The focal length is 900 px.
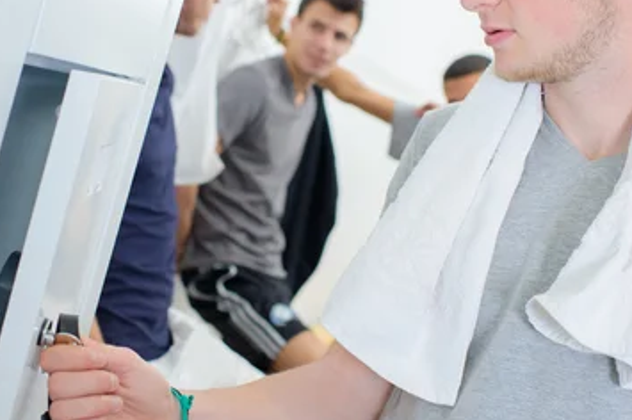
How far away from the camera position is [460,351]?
2.98 ft

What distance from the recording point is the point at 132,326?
167cm

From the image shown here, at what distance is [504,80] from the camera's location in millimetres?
1013

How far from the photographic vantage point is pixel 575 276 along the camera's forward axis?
85cm

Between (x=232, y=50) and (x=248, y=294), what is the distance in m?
0.73

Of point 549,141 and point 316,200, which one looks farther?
point 316,200

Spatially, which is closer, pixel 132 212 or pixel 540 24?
pixel 540 24

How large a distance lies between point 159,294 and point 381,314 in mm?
834

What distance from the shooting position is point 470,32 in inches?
161

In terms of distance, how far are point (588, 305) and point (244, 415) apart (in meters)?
0.38

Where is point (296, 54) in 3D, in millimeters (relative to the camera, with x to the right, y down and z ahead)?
(-57, -453, 2584)

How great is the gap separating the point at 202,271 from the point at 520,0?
1.59 m

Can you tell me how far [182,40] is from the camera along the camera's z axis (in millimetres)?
2183

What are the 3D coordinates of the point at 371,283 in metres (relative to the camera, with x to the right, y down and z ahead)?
(0.06, 0.08, 0.98)

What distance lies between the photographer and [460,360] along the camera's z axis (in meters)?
0.91

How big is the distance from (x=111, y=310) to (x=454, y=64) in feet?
4.95

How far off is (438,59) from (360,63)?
894mm

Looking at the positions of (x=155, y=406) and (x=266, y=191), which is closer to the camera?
(x=155, y=406)

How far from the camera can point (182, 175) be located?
7.31 ft

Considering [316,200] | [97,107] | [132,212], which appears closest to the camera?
[97,107]

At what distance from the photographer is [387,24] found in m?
3.76

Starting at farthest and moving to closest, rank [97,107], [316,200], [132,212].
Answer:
[316,200]
[132,212]
[97,107]

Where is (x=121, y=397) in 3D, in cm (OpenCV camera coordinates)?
(-18, 18, 85)
